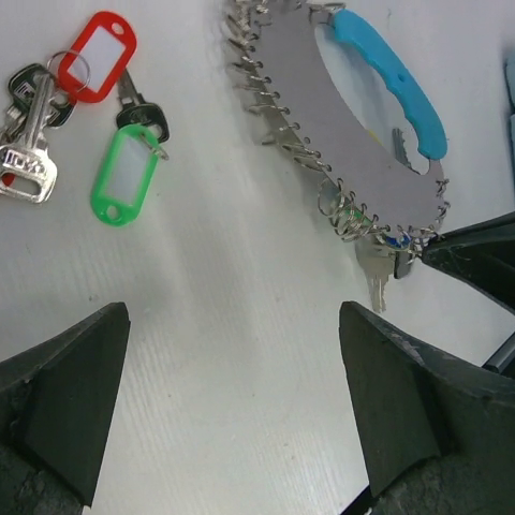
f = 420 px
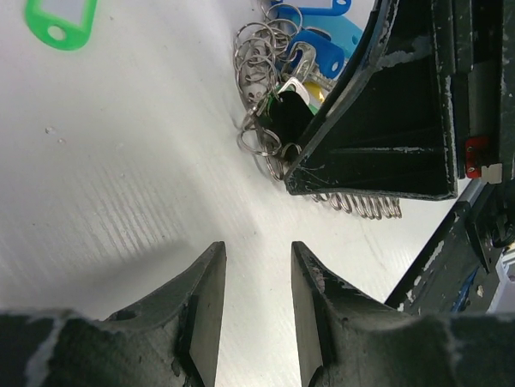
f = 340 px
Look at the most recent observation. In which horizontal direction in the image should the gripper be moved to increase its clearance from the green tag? Right.
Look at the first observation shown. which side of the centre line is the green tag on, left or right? Left.
